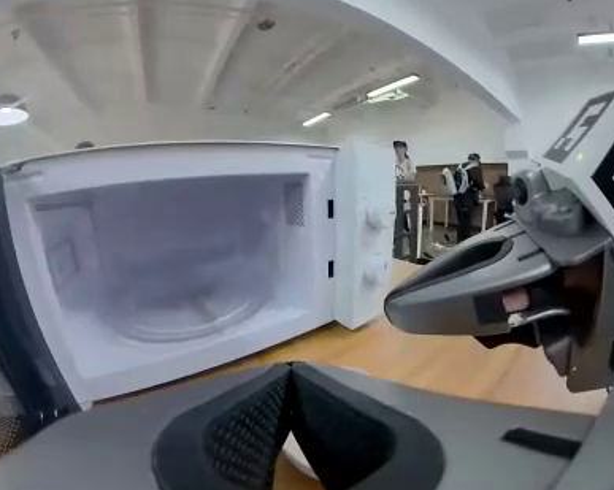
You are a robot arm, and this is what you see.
> how far the surface at column 302, row 149 from the surface at column 332, row 54
In inches, please.
about 167.4in
> Please determine how far apart the surface at column 268, row 37 and the surface at column 294, row 111 are. In inches, please.
about 89.5in
> Depth of the surface at column 102, row 153 from the viewer (inches)?
about 5.9in
> what depth is the surface at column 268, row 37 at
In inches, please.
about 110.5in
> So how far is the surface at column 502, row 230 from the surface at column 83, row 290 (inches)?
about 19.7in
> Is the camera more than 20in away from the surface at column 83, row 290?
nope
> whether the surface at column 502, row 230 is farther from the viewer than the surface at column 302, row 149
nope
